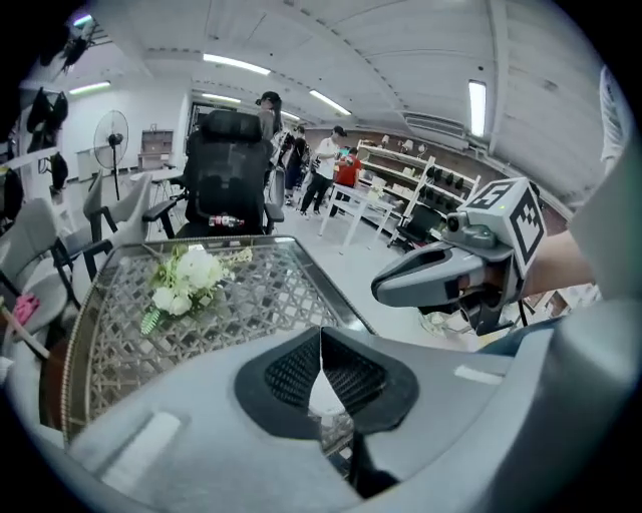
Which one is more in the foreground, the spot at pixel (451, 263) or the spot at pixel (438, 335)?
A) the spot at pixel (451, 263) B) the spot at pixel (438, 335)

A

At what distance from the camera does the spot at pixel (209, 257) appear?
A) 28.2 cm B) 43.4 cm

A

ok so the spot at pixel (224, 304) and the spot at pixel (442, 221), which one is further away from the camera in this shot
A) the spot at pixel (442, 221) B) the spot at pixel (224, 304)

A

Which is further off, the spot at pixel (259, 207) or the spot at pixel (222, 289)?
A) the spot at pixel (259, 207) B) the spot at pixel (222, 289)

A

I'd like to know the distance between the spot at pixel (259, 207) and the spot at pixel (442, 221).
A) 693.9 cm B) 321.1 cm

B

